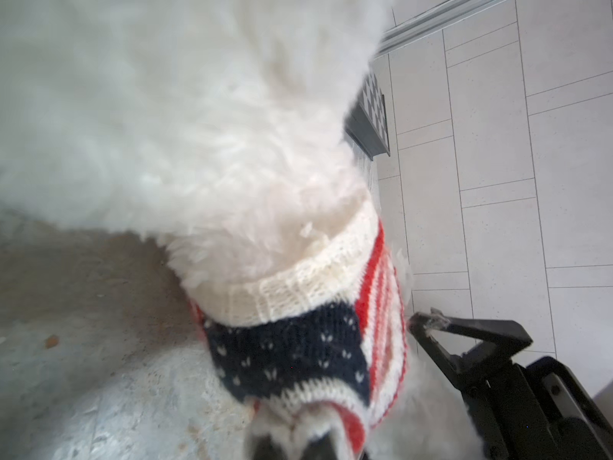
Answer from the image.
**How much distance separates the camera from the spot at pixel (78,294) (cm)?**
8.8 cm

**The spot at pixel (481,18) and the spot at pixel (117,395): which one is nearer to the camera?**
the spot at pixel (117,395)

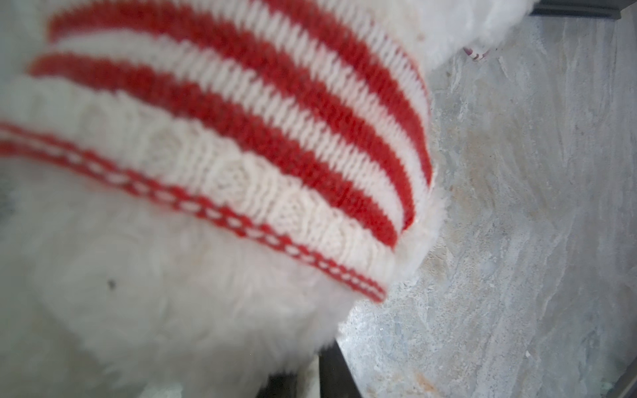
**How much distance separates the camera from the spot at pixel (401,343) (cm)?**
16.5 cm

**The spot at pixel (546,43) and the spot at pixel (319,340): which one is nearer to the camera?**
the spot at pixel (319,340)

